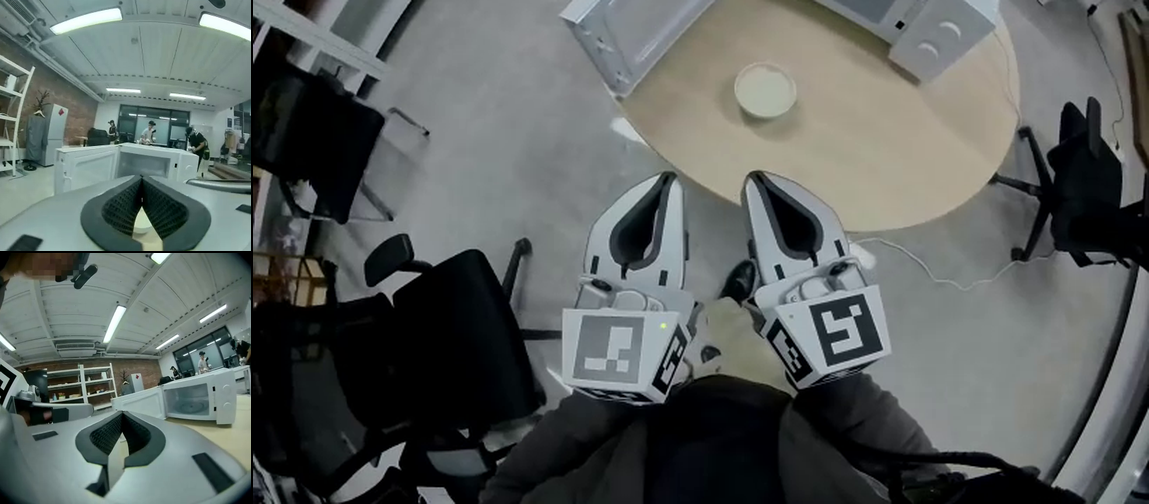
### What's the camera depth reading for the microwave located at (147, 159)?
about 2.6 ft

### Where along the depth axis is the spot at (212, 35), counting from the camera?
about 3.6 ft

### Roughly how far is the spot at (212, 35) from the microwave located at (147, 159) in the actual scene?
about 7.4 ft

